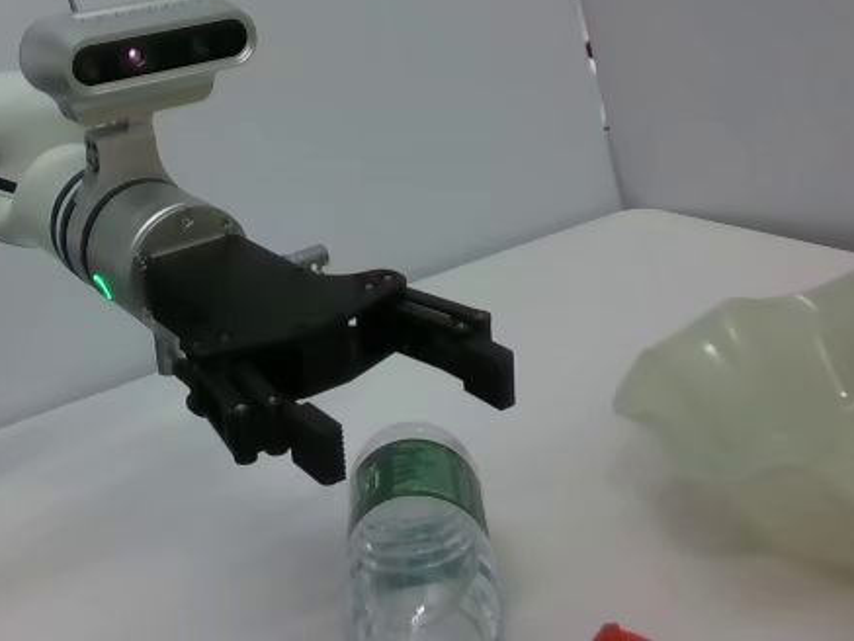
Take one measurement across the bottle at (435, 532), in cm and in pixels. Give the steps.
Actual size: about 5.5 cm
Edges: (350, 532), (485, 532)
Size in pixels = 485 - 350 = 135 px
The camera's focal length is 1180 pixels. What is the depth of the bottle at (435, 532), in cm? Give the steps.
Distance = focal length * actual size / size in pixels = 1180 * 5.5 / 135 = 48.1 cm
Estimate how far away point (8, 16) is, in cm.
86.8
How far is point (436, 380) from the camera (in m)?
0.743
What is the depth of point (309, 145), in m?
0.939
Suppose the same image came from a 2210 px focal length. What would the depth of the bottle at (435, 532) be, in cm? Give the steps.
Distance = focal length * actual size / size in pixels = 2210 * 5.5 / 135 = 90.0 cm
